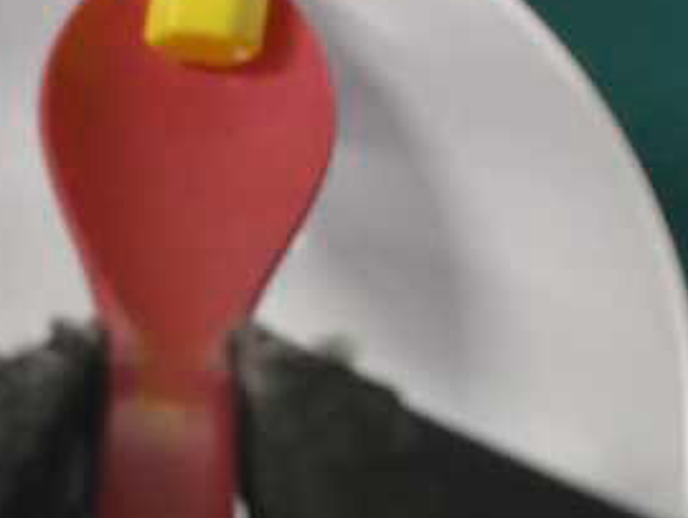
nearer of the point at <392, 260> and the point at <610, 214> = the point at <610, 214>
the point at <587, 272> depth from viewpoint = 22.4 centimetres
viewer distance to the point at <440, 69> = 23.8 centimetres
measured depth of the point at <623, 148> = 21.6 centimetres
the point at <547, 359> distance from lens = 23.1 centimetres
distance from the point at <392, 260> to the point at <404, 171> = 1.4 centimetres
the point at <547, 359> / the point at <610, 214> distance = 2.4 centimetres
